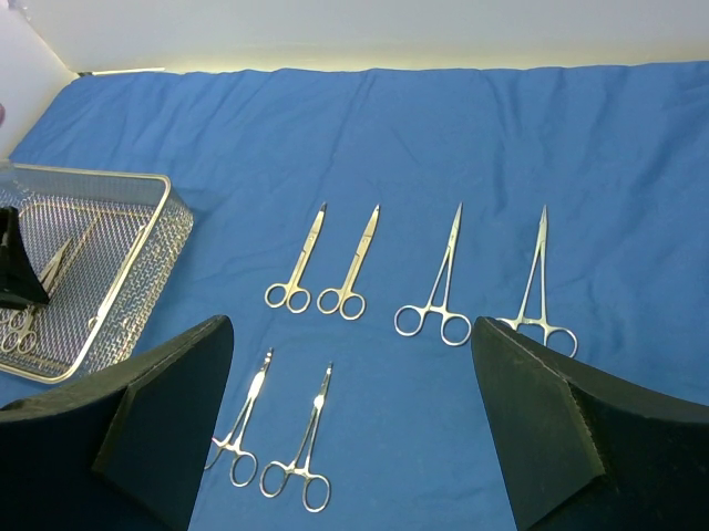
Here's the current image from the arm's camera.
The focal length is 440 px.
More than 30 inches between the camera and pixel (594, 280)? no
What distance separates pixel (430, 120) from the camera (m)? about 0.53 metres
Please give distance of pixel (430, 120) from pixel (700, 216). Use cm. about 29 centimetres
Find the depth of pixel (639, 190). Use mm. about 418 millimetres
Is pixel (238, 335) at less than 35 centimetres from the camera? no
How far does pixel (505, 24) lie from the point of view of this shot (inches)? about 20 inches
